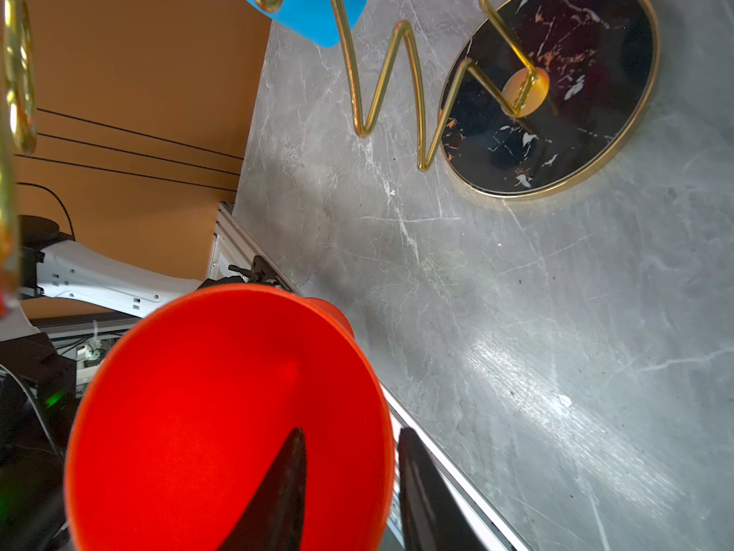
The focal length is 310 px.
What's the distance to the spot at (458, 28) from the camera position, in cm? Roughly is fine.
31
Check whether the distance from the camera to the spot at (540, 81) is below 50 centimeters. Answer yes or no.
Yes.
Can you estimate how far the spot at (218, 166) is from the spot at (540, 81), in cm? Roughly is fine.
63
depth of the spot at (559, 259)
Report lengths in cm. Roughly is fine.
26
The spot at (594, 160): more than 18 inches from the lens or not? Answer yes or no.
No.
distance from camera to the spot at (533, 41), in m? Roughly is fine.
0.25
